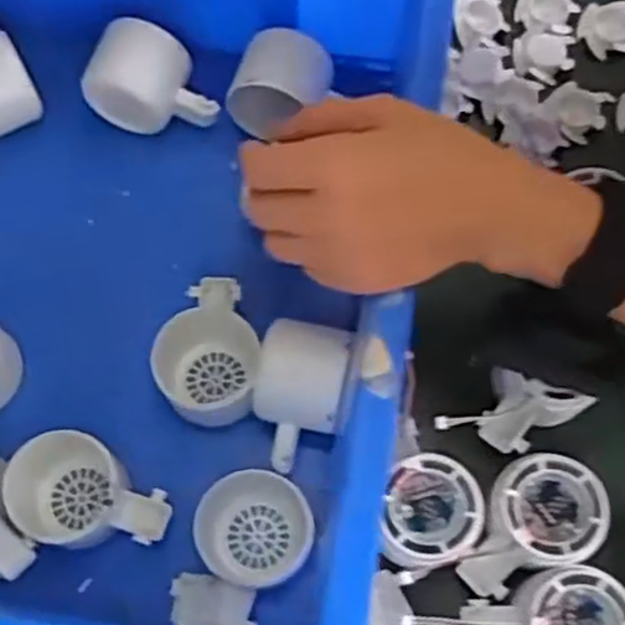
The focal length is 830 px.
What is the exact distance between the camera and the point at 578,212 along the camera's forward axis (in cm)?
35.5

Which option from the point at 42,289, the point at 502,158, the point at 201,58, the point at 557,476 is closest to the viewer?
the point at 502,158

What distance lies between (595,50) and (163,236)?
32.2cm

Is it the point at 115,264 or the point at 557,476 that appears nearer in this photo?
the point at 557,476

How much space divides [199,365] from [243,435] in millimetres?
50

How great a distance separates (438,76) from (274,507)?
0.27 meters

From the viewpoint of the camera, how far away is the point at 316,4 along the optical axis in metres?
0.52

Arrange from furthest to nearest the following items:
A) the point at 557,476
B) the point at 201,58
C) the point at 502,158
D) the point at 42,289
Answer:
the point at 201,58 > the point at 42,289 > the point at 557,476 > the point at 502,158

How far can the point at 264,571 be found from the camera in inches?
17.58

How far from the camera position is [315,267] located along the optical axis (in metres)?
0.38

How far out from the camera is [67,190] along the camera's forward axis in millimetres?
539

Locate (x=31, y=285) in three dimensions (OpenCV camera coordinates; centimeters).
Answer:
(-17.6, -1.6, 51.8)

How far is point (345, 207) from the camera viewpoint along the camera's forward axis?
35.2cm

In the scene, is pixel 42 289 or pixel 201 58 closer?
pixel 42 289

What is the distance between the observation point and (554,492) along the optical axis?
0.43 metres

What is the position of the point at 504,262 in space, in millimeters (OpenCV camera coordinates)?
(86, -22, 380)

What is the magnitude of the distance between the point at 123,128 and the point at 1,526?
0.27 m

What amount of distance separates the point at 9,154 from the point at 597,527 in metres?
0.43

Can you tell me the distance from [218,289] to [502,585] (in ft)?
0.76

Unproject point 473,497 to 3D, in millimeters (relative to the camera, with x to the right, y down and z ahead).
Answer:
(85, 99, 438)

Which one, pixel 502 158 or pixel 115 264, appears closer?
pixel 502 158

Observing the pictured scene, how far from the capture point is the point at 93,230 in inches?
20.89

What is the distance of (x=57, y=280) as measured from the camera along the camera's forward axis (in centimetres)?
52.1
